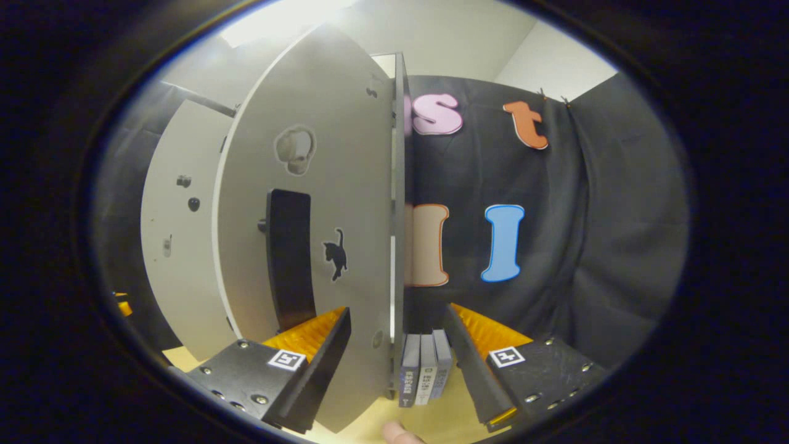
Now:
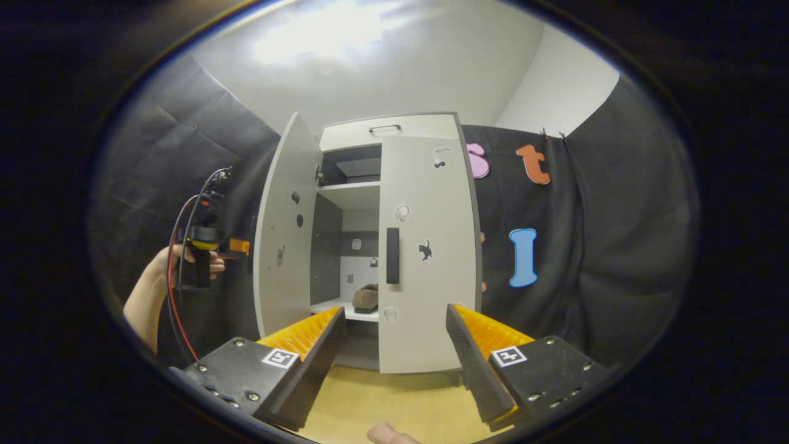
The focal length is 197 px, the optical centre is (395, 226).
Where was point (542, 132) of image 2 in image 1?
[540, 92]
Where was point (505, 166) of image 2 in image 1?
[485, 123]
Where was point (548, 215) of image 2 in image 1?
[543, 190]
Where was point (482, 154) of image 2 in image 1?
[454, 106]
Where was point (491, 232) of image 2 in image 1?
[458, 205]
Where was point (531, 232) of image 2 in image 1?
[517, 210]
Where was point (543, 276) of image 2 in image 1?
[528, 269]
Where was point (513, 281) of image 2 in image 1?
[486, 273]
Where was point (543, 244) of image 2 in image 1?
[533, 228]
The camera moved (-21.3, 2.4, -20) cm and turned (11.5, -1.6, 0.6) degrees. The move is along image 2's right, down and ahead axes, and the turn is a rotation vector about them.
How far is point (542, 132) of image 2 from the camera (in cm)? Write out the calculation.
Match in image 1: (540, 92)
Lens distortion: too large to triangulate
Depth ~ 92.1 cm
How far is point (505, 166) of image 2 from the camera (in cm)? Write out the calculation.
Match in image 1: (485, 123)
Lens distortion: too large to triangulate
Depth ~ 89.8 cm
